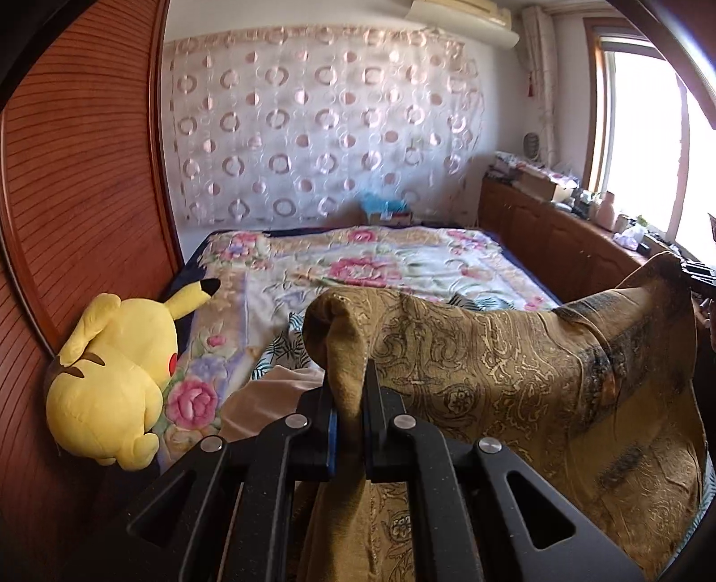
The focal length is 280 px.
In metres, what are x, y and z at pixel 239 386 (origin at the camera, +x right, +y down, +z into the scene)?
(-0.221, 0.168, 0.503)

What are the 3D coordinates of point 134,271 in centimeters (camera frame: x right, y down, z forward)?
(-64.2, -8.9, 63.2)

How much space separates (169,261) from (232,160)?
998mm

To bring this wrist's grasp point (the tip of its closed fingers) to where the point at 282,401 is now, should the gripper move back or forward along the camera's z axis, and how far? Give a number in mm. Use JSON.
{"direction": "forward", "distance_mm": 66}

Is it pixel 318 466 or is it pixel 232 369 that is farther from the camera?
pixel 232 369

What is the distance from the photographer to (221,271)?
902 mm

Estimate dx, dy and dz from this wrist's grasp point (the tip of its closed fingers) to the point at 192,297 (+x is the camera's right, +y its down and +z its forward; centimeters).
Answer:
(-33.5, -4.5, 39.0)

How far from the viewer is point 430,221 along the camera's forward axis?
1.959m

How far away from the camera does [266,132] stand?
4.764 ft

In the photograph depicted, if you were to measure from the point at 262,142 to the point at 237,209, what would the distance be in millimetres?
488

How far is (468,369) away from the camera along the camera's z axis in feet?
0.502

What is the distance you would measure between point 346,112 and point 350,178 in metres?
0.469

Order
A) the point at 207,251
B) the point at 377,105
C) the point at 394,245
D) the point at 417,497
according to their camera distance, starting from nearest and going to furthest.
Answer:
the point at 417,497, the point at 207,251, the point at 394,245, the point at 377,105

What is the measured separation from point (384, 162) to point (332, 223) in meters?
0.569

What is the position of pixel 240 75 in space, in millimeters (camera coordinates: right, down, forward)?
(-683, -1401, 1179)

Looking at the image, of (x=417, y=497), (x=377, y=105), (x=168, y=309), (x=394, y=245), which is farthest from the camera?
(x=377, y=105)

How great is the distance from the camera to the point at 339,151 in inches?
63.75

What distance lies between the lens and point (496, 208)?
1806 mm

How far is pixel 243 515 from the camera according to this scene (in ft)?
0.141

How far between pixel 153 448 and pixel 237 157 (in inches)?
68.03

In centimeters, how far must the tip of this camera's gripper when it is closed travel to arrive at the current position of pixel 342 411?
4.2

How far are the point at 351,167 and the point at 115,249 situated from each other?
1.529 metres

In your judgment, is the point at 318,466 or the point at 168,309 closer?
the point at 318,466

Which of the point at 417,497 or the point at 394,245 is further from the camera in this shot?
the point at 394,245

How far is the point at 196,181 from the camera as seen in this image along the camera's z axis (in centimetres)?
153.2

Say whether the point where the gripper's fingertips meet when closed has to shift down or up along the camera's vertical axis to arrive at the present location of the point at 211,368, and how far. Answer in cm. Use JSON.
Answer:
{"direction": "down", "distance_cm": 10.5}

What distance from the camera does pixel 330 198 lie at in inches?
70.63
